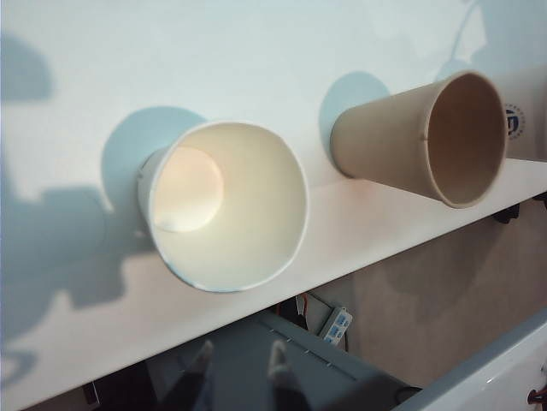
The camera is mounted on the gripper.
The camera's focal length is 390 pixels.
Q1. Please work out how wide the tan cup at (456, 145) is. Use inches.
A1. Approximately 2.7 in

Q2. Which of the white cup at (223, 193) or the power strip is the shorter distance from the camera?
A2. The white cup

